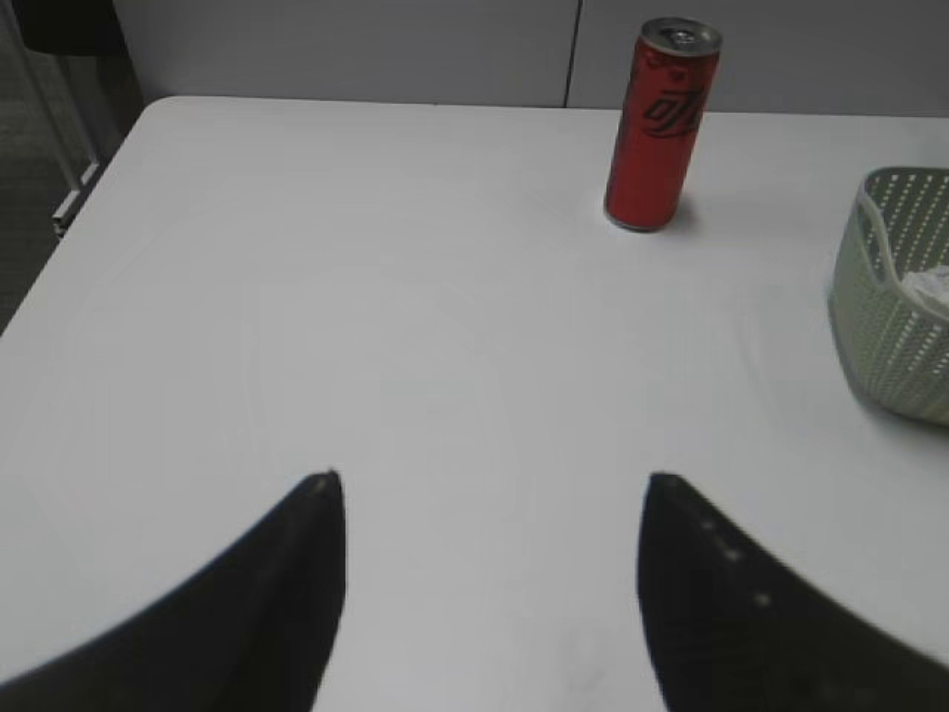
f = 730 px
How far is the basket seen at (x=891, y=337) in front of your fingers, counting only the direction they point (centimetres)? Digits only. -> 24.8
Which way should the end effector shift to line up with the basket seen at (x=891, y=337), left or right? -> right
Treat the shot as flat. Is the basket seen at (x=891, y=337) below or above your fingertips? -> above
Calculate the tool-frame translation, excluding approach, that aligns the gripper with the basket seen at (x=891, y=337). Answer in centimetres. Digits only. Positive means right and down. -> 20.5, 5.9
